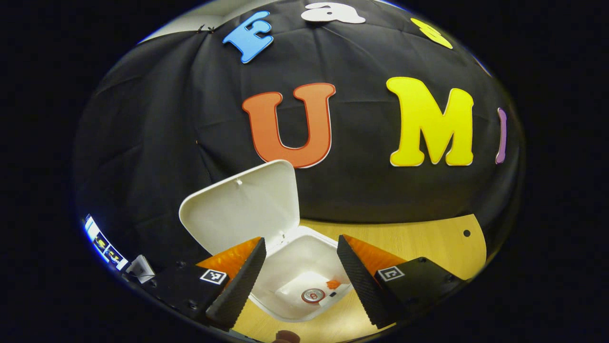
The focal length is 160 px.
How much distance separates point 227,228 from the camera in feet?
0.598

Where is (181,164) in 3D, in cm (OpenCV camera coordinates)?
(-51.0, -4.8, 48.2)

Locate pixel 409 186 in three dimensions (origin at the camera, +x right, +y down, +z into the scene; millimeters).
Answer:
(327, 42, 385)

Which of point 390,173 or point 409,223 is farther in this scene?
point 409,223

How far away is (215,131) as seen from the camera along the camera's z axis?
504mm

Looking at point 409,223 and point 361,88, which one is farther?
point 409,223

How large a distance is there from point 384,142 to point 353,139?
0.087 meters

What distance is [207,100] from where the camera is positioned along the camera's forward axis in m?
0.469

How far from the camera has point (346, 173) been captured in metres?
0.430

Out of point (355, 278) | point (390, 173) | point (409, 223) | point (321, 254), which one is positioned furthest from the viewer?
point (409, 223)

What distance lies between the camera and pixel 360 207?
0.479 meters

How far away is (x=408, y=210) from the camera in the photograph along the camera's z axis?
17.41 inches

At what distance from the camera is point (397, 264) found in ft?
0.236

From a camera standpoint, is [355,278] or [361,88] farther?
[361,88]

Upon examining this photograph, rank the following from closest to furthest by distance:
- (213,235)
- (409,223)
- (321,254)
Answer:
(213,235), (321,254), (409,223)

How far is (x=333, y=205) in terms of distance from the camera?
498 mm

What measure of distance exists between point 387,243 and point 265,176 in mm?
533

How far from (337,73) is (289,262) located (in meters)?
0.563

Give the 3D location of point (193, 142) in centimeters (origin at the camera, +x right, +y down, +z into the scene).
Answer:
(-47.8, -15.6, 52.2)

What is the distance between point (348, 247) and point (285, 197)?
0.153 m

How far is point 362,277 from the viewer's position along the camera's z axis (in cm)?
7.3

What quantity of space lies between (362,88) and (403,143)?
0.652ft

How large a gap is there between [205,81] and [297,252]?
0.797 metres
